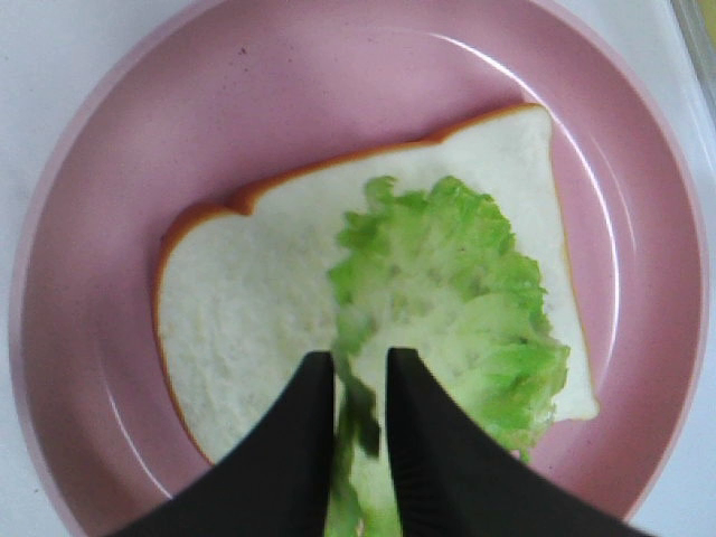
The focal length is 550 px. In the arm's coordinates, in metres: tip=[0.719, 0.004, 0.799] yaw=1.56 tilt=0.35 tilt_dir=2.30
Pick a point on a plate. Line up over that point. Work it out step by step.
Plate: pixel (101, 224)
Spot straight below the gripper: (318, 338)
Gap right in the image ≈ -0.058 m
Gap up in the image ≈ 0.031 m
Image right, in the arm's axes = (cos(yaw), sin(yaw)) = (cos(1.56), sin(1.56)) = (0.011, 1.000)
Image up, in the arm's axes = (-sin(yaw), cos(yaw)) = (-1.000, 0.011)
Move = gap right × image right + gap up × image up = -0.058 × (0.011, 1.000) + 0.031 × (-1.000, 0.011) = (-0.032, -0.058) m
Target = tip + move = (0.719, 0.004) + (-0.032, -0.058) = (0.687, -0.054) m
Distance to move = √((-0.032)² + (-0.058)²) = 0.066 m
Lined up before the move (within 0.02 m)? 0.066 ≥ 0.02, so no
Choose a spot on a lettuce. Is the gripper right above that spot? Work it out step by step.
Lettuce: pixel (448, 291)
Spot straight below the gripper: (318, 338)
Gap right in the image ≈ 0.037 m
Gap up in the image ≈ 0.013 m
Image right, in the arm's axes = (cos(yaw), sin(yaw)) = (cos(1.56), sin(1.56)) = (0.011, 1.000)
Image up, in the arm's axes = (-sin(yaw), cos(yaw)) = (-1.000, 0.011)
Move = gap right × image right + gap up × image up = 0.037 × (0.011, 1.000) + 0.013 × (-1.000, 0.011) = (-0.013, 0.037) m
Target = tip + move = (0.719, 0.004) + (-0.013, 0.037) = (0.706, 0.041) m
Distance to move = √((-0.013)² + 0.037²) = 0.039 m
Lined up (within 0.02 m)? 0.039 ≥ 0.02, so no
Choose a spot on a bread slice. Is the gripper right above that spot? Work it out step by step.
Bread slice: pixel (246, 302)
Spot straight below the gripper: (318, 338)
Gap right in the image ≈ -0.020 m
Gap up in the image ≈ 0.011 m
Image right, in the arm's axes = (cos(yaw), sin(yaw)) = (cos(1.56), sin(1.56)) = (0.011, 1.000)
Image up, in the arm's axes = (-sin(yaw), cos(yaw)) = (-1.000, 0.011)
Move = gap right × image right + gap up × image up = -0.020 × (0.011, 1.000) + 0.011 × (-1.000, 0.011) = (-0.011, -0.020) m
Target = tip + move = (0.719, 0.004) + (-0.011, -0.020) = (0.708, -0.016) m
Distance to move = √((-0.011)² + (-0.020)²) = 0.023 m
Lined up (within 0.02 m)? 0.023 ≥ 0.02, so no
